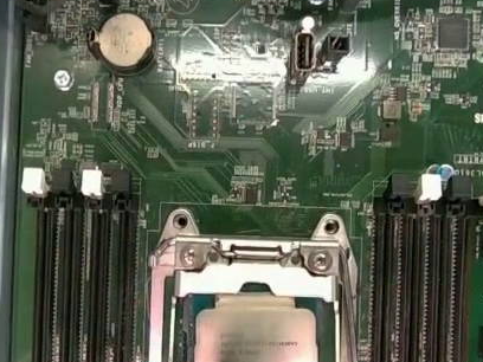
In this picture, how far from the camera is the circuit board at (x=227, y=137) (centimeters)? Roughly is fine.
18 cm
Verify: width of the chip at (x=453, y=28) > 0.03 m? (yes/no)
no
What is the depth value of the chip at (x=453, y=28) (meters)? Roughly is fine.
0.18 m
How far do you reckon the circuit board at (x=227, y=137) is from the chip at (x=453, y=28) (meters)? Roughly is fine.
0.09 m
